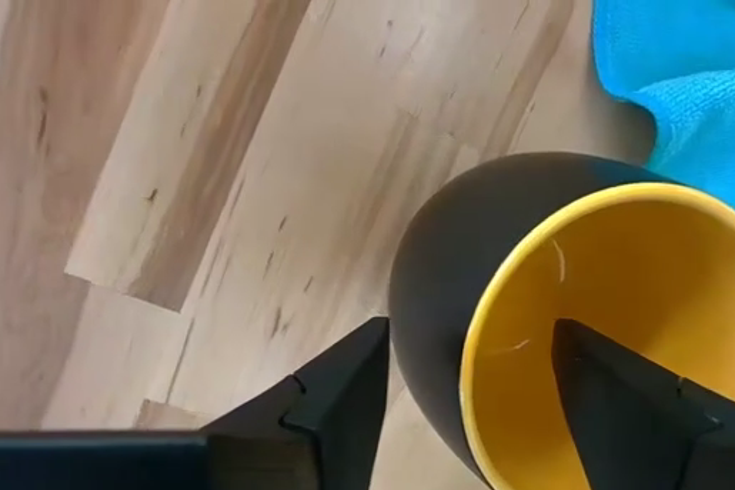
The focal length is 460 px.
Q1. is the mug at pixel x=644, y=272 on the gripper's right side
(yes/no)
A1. yes

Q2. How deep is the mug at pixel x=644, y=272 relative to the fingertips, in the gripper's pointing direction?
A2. 2.8 centimetres

